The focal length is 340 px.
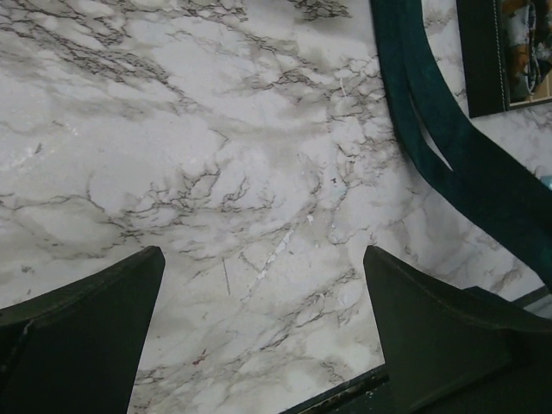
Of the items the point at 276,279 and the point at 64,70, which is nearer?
the point at 64,70

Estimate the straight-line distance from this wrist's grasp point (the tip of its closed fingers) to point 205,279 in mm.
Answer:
136

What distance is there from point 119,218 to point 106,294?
0.488ft

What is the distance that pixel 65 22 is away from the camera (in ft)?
0.706

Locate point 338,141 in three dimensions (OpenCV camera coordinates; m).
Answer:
(0.060, -0.069, 0.338)

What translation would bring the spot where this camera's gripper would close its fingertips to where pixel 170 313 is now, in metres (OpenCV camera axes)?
(-0.076, 0.059, 0.106)

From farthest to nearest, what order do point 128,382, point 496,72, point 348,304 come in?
point 496,72 > point 348,304 > point 128,382

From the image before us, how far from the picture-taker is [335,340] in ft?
1.127

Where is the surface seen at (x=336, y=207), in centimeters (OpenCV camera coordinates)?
(5.8, -0.4, 33.9)

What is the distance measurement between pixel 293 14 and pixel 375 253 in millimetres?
260

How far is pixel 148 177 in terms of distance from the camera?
0.802 ft

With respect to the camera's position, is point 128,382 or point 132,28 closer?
point 128,382

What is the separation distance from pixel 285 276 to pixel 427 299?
225mm

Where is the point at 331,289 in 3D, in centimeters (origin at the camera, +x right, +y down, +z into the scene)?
(5.3, 7.8, 33.9)

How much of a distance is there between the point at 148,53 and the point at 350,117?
198mm

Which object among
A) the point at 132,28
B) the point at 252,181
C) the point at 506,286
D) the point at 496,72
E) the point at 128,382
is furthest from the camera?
the point at 506,286

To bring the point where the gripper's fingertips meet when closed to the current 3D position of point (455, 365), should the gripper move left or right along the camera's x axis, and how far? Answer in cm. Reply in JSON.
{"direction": "right", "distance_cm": 4.7}

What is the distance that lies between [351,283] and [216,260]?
6.02 inches

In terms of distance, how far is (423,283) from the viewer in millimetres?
101

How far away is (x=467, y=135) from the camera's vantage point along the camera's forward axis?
362 millimetres

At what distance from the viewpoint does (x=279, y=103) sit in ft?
0.985

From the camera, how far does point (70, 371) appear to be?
8.3 cm

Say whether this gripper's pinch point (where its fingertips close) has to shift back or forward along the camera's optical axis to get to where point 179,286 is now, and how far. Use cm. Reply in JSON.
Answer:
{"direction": "forward", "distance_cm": 11.0}

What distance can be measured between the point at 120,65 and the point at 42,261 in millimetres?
140

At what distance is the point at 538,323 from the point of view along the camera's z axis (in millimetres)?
67

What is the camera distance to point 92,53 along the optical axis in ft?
0.733

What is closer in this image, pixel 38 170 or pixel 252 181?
pixel 38 170
